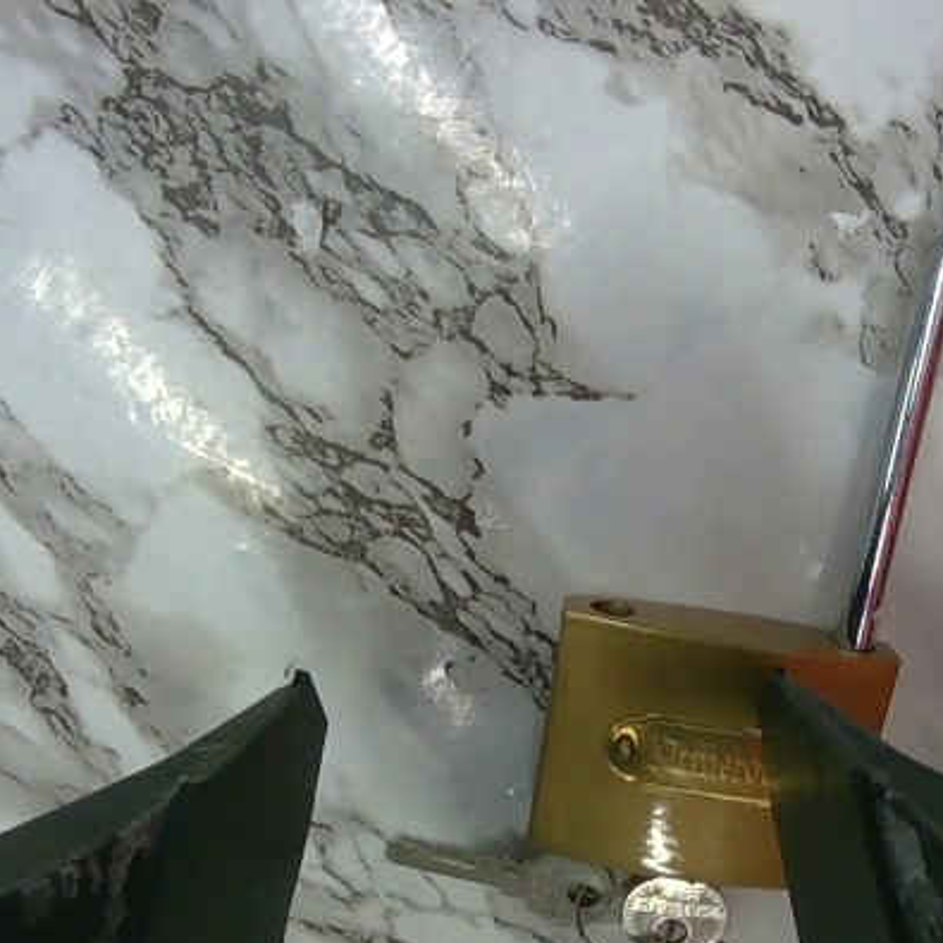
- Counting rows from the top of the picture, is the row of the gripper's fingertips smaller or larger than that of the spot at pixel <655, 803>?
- Smaller
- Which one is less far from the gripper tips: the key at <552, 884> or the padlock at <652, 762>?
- The padlock
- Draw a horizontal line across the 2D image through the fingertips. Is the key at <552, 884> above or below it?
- Below
